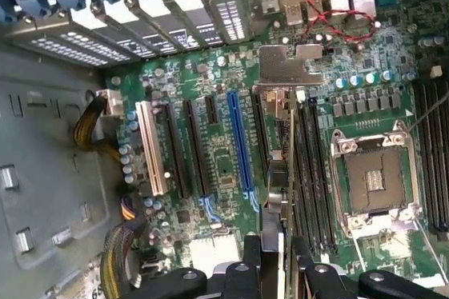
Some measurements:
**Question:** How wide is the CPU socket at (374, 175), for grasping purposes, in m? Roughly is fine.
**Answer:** 0.07 m

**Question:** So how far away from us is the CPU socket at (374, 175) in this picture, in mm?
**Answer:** 285 mm

